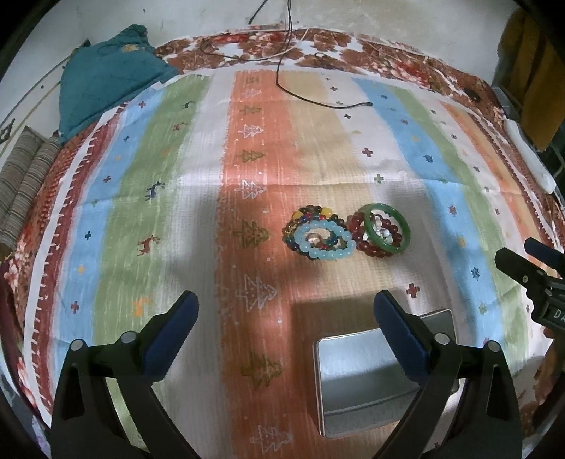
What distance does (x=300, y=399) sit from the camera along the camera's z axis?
17.1cm

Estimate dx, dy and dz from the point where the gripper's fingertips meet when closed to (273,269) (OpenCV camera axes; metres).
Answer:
(-0.013, 0.005, 0.103)

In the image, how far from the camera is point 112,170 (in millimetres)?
292

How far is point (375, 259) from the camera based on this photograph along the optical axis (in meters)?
0.251

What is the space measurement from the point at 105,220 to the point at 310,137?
0.359 m

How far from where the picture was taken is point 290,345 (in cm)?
19.8

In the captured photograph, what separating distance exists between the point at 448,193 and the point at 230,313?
394 millimetres

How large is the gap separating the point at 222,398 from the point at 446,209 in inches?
16.02

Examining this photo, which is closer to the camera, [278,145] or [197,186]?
[197,186]

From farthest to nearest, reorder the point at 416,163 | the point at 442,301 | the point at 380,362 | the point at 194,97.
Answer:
the point at 194,97 > the point at 416,163 > the point at 442,301 > the point at 380,362

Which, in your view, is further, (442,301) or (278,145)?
(278,145)

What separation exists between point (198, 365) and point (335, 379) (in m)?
0.139

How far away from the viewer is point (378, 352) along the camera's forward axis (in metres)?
0.195

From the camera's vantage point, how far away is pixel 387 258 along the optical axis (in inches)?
9.90

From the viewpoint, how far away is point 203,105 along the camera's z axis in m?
0.370

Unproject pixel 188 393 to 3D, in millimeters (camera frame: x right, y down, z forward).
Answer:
(-100, 164, 160)

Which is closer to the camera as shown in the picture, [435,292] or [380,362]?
[380,362]

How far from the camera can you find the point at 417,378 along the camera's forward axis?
0.057m

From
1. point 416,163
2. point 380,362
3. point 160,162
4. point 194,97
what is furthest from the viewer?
point 194,97

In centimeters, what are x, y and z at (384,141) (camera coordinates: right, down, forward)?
(18.3, -17.0, 34.9)

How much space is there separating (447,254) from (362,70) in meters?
0.614

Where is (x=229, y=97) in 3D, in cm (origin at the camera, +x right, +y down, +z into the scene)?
(-12.0, -28.7, 38.3)

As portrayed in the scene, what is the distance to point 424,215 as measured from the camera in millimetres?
281

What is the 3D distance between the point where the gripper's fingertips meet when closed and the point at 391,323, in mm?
66

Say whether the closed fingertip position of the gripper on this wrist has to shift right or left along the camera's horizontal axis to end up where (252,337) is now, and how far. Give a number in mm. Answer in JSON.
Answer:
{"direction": "left", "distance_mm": 33}

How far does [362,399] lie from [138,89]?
0.800m

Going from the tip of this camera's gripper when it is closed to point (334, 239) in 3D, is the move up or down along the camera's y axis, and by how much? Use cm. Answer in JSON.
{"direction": "up", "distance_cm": 2.7}
